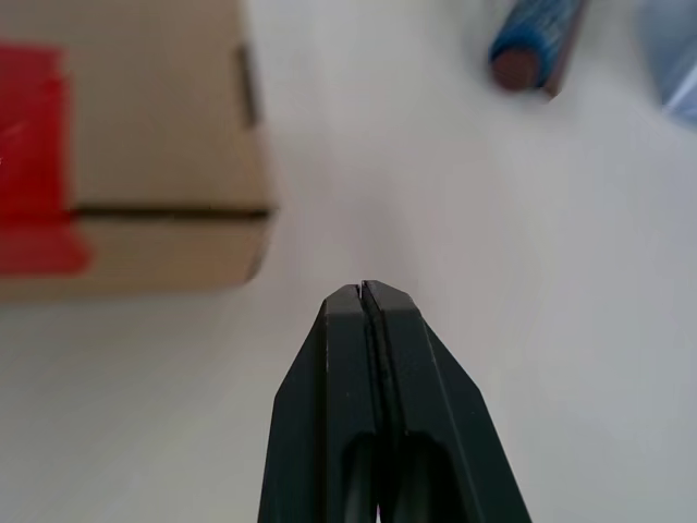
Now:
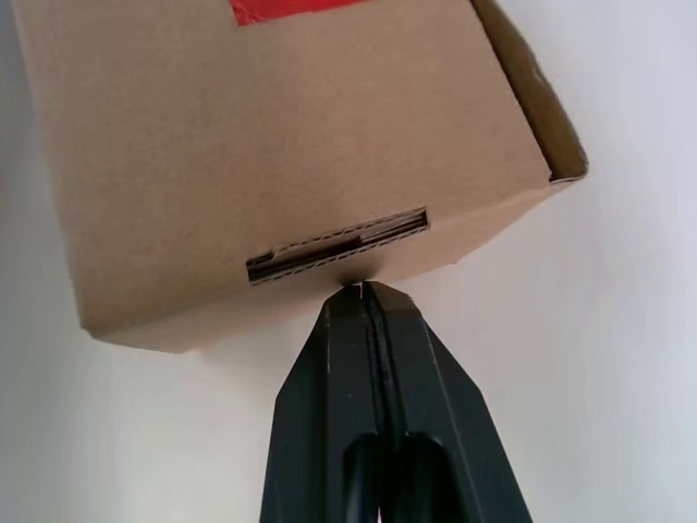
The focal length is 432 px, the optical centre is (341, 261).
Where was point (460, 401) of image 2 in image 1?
on the gripper
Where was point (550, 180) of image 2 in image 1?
moved
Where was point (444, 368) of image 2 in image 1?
on the gripper
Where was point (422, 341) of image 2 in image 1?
on the gripper
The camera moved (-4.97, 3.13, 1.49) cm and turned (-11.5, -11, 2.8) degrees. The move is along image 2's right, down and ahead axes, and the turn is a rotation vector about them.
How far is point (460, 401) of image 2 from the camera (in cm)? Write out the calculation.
Match in image 1: it moves with the camera, so can't triangulate
Depth ≈ 6.1 cm
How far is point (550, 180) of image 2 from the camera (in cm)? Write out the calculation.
Match in image 1: it moved, so can't triangulate
Depth ≈ 8.9 cm
